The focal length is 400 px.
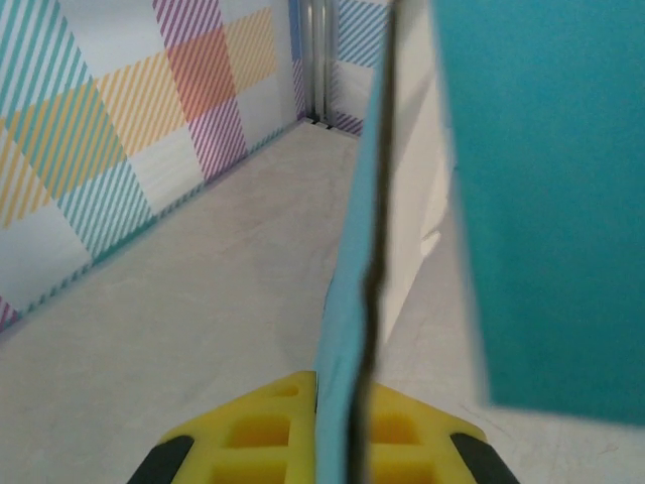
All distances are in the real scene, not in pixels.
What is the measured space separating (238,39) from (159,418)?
0.443 m

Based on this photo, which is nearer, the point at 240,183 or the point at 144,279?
the point at 144,279

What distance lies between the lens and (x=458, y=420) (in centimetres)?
6.7

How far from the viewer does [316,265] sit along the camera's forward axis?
42.7cm

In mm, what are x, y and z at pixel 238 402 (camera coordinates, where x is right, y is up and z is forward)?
(-15, -30, 73)

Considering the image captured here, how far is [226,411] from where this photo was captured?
0.230ft

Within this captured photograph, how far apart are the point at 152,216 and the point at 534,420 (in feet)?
1.496

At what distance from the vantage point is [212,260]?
1.425ft

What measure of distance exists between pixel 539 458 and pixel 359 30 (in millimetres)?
560

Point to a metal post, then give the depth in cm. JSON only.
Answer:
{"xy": [317, 61], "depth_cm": 61.7}

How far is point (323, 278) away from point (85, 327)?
0.237 meters

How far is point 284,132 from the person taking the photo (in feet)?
2.063

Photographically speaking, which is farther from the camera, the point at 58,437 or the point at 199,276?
the point at 199,276

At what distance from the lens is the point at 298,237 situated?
45.6 centimetres

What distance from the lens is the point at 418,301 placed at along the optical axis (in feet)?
1.287

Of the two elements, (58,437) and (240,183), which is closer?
(58,437)

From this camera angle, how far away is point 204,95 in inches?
19.31

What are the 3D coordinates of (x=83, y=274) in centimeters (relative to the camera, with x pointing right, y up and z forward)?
(-26.3, -3.5, 44.2)
